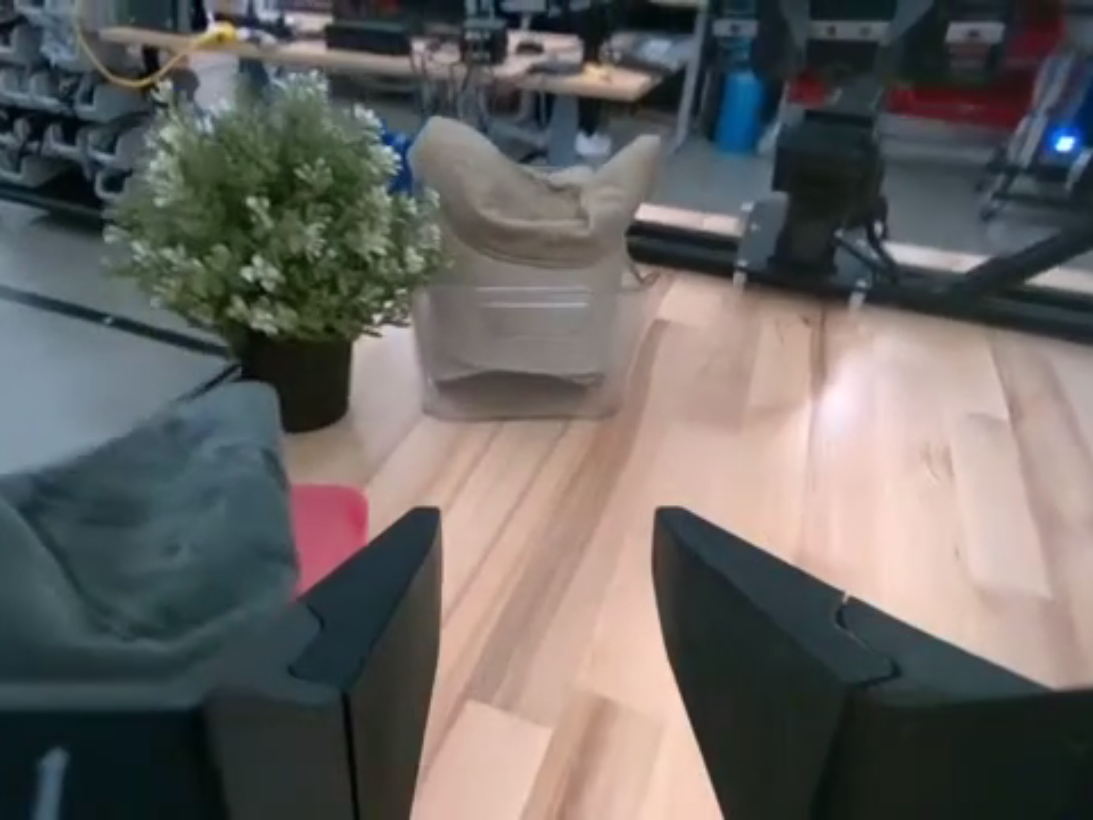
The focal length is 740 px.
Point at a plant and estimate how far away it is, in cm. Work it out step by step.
Pixel: (263, 228)
Edge pixels: (121, 256), (388, 190)
Size in pixels = √((388 − 121)² + (256 − 190)²) = 275 px
True size ≈ 15.9 cm
Depth = focal length × true size ÷ size in pixels = 740 × 15.9 ÷ 275 = 42.8 cm
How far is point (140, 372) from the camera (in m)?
2.16
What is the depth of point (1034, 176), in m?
3.84
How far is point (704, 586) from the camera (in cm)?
8.5
